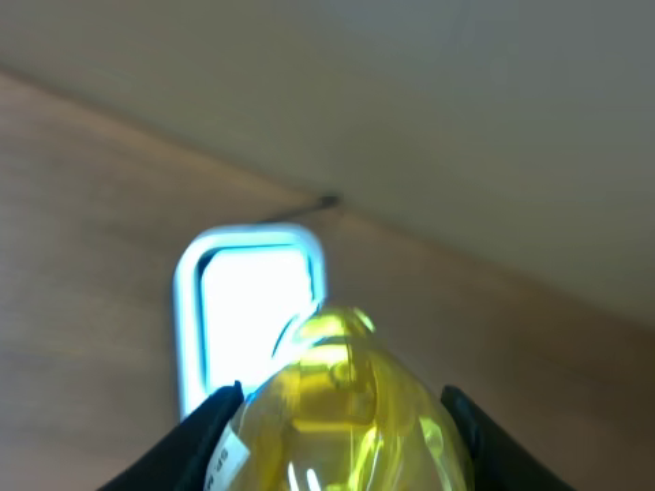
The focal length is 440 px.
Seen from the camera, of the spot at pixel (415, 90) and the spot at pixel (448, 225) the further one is the spot at pixel (448, 225).
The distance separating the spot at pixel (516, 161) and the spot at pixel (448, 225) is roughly 4.2 inches.
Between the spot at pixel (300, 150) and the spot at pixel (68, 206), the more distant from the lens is the spot at pixel (300, 150).
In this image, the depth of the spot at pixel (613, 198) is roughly 13.9 inches.
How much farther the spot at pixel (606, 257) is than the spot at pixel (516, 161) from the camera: 4.0 inches.
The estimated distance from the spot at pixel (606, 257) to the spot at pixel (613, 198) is 4.2 inches.
